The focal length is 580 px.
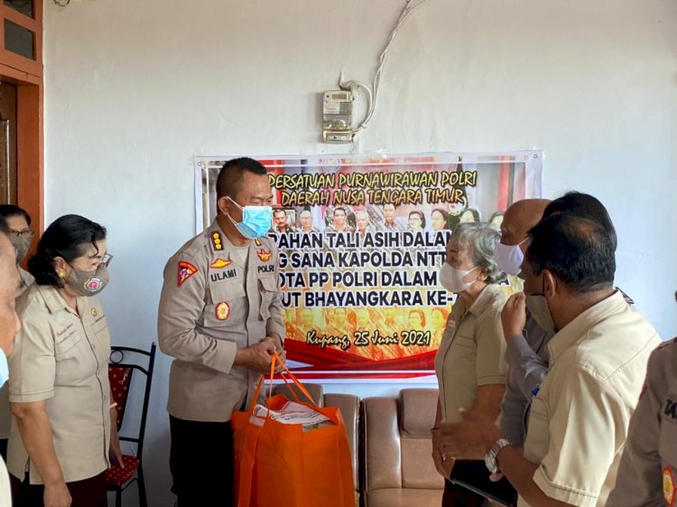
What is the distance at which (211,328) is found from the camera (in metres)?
2.38

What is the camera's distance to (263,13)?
2975 mm

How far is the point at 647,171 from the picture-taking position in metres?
2.93

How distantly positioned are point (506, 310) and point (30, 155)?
260 cm

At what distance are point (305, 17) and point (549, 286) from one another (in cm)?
220

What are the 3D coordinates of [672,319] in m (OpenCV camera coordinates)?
(1.70, 0.33, 2.93)

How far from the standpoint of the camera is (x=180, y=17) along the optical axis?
9.85 ft

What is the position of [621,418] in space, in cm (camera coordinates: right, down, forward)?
(56, 33, 114)

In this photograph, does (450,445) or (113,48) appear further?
(113,48)

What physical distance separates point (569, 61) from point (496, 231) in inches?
53.9

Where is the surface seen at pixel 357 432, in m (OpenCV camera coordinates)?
(0.09, 0.90, 2.92)

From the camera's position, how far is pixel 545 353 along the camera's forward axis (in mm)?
1648

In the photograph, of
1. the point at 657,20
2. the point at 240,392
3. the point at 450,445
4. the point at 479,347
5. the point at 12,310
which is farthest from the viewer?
the point at 657,20

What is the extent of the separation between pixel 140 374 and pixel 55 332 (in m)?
1.20

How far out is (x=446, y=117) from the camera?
9.75 ft

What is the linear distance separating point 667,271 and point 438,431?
1720mm

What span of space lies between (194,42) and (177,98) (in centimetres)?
30

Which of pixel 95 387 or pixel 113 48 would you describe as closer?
pixel 95 387

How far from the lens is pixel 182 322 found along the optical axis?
7.54 ft

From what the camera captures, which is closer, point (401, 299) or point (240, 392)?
point (240, 392)

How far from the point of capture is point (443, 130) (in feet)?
9.77

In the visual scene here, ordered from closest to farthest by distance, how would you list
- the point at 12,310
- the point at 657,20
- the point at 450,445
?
the point at 12,310 → the point at 450,445 → the point at 657,20

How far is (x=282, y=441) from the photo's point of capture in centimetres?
219
